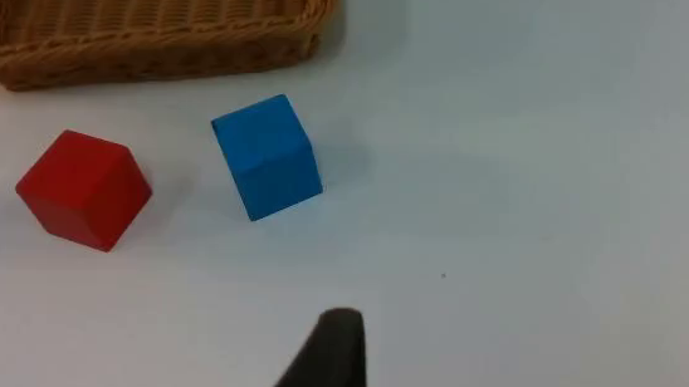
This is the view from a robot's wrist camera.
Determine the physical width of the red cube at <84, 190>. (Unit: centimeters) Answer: 6.6
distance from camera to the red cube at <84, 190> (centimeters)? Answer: 44.8
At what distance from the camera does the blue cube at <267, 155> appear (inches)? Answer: 17.9
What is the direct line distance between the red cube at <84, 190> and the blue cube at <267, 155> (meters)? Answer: 0.106
